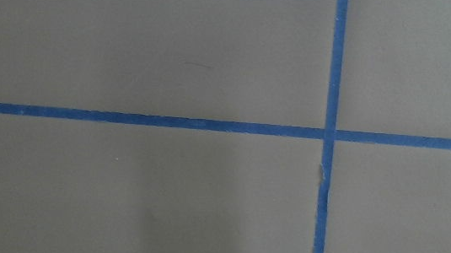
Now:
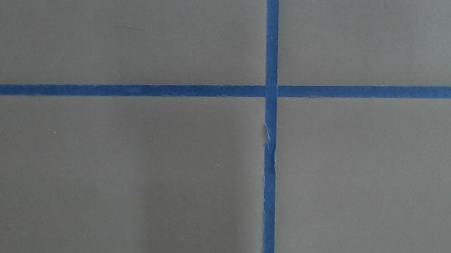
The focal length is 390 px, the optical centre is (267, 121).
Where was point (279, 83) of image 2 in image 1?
[337, 128]
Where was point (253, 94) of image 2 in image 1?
[312, 135]
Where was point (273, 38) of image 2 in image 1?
[335, 85]
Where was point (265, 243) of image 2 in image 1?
out of view
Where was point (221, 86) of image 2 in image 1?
[282, 126]
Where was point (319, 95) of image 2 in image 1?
[373, 141]
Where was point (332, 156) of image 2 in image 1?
[382, 199]
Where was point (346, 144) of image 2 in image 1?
[396, 189]
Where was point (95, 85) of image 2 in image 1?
[161, 116]
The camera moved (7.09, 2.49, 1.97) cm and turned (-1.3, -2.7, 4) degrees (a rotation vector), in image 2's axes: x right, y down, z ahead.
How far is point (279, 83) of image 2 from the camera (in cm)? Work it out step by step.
Match in image 1: (337, 128)
Lens distortion: small
Without the rotation = (337, 128) rotated by (1.3, 2.7, -4) degrees = (356, 114)
Disparity in x = 356 − 279 = 77 px
Pixels from centre = 356 − 267 = 89 px
Depth = (focal length × move right − pixels from centre × move ahead) ÷ disparity = (390 × 7.09 − 89 × 1.97) ÷ 77 = (2765.1 − 175.33) ÷ 77 = 2589.77 ÷ 77 = 33.6 cm
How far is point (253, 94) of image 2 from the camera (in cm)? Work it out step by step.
Match in image 1: (312, 135)
Lens distortion: small
Without the rotation = (312, 135) rotated by (1.3, 2.7, -4) degrees = (331, 122)
Disparity in x = 331 − 253 = 78 px
Pixels from centre = 331 − 267 = 64 px
Depth = (focal length × move right − pixels from centre × move ahead) ÷ disparity = (390 × 7.09 − 64 × 1.97) ÷ 78 = (2765.1 − 126.08) ÷ 78 = 2639.02 ÷ 78 = 33.8 cm
